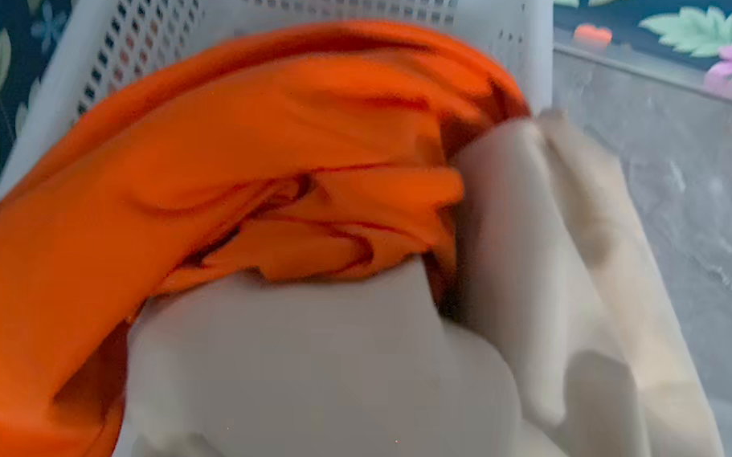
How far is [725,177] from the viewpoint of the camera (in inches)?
15.79

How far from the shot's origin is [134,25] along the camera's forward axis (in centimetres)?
33.1

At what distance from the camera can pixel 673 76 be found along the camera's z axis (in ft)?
1.413

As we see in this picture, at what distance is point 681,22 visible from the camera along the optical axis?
0.410m

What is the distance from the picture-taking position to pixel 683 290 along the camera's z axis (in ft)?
1.235

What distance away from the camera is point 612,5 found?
415mm
